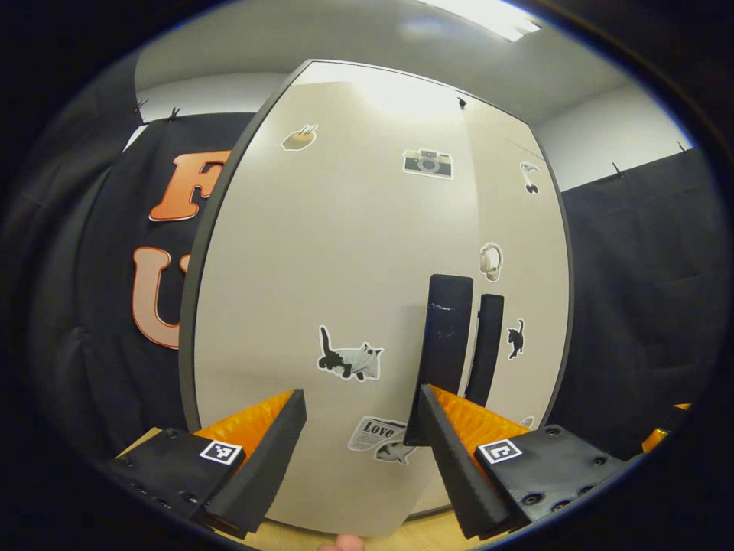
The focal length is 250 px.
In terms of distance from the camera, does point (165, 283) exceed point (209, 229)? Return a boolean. True
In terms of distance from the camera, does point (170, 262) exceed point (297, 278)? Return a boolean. True
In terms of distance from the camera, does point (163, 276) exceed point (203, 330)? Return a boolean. True
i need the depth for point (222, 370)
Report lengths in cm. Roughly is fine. 18 cm
